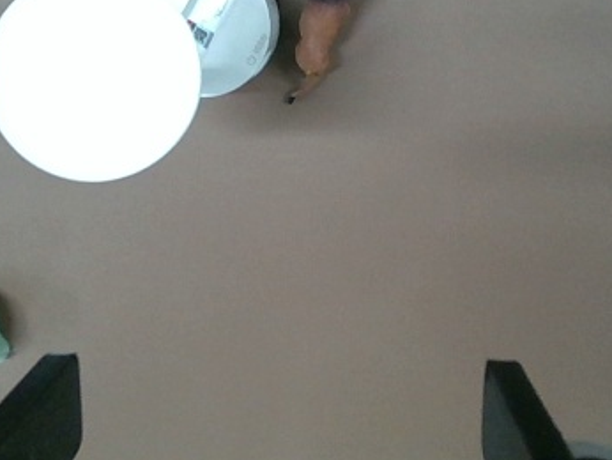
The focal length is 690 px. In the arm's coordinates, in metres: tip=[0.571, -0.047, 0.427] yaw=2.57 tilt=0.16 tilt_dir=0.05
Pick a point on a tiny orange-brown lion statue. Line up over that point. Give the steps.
Tiny orange-brown lion statue: pixel (326, 13)
Going straight down, the gripper lands at: (380, 120)
Offset right in the picture ≈ -0.036 m
Offset up in the picture ≈ 0.091 m
Picture right, in the arm's axes = (cos(yaw), sin(yaw)) = (cos(2.57), sin(2.57)) = (-0.841, 0.541)
Picture up, in the arm's axes = (-sin(yaw), cos(yaw)) = (-0.541, -0.841)
Move = offset right × picture right + offset up × picture up = -0.036 × (-0.841, 0.541) + 0.091 × (-0.541, -0.841) = (-0.019, -0.096) m
Target = tip + move = (0.571, -0.047) + (-0.019, -0.096) = (0.552, -0.143) m
Length of the move = √((-0.019)² + (-0.096)²) = 0.098 m
Lined up before the move (within 0.02 m)? 0.098 ≥ 0.02, so no
